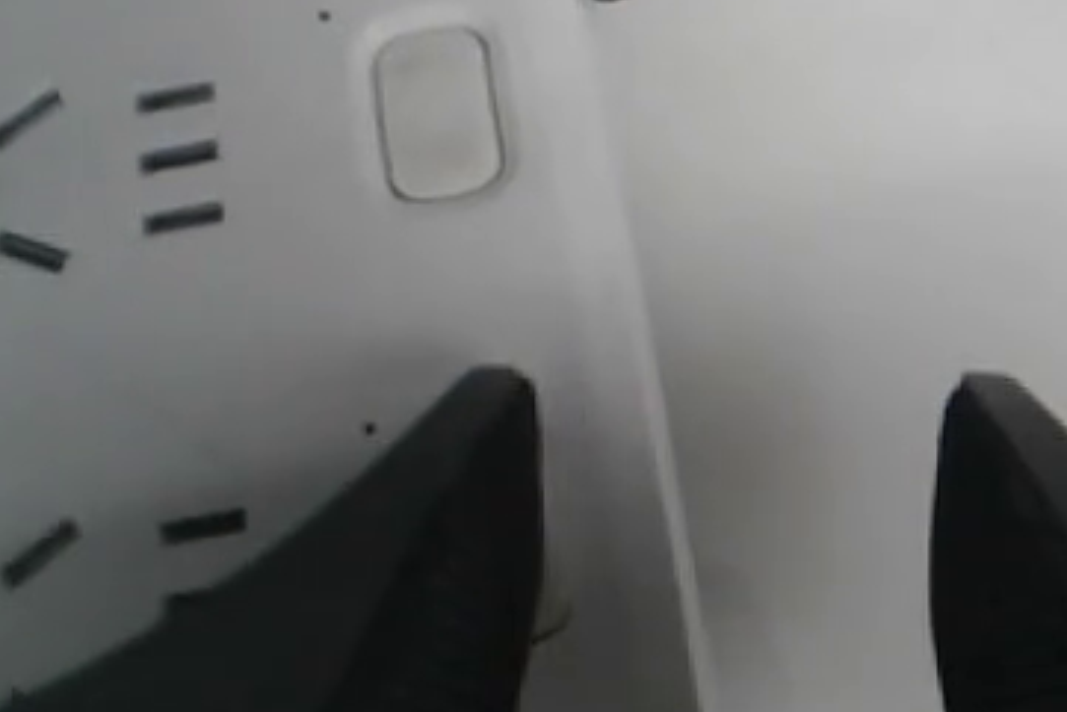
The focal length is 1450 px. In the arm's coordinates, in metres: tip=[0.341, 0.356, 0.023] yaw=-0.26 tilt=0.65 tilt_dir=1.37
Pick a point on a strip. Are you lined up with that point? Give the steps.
Strip: pixel (184, 220)
Where the gripper would land if lowered vertically: (739, 561)
Error right in the image ≈ -0.052 m
Error up in the image ≈ 0.030 m
Image right, in the arm's axes = (cos(yaw), sin(yaw)) = (cos(-0.26), sin(-0.26)) = (0.966, -0.257)
Image up, in the arm's axes = (-sin(yaw), cos(yaw)) = (0.257, 0.966)
Move = error right * image right + error up * image up = -0.052 * (0.966, -0.257) + 0.030 * (0.257, 0.966) = (-0.043, 0.042) m
Target = tip + move = (0.341, 0.356) + (-0.043, 0.042) = (0.298, 0.398) m
Length of the move = sqrt((-0.043)^2 + 0.042^2) = 0.060 m
Lined up (within 0.02 m)? 0.060 >= 0.02, so no
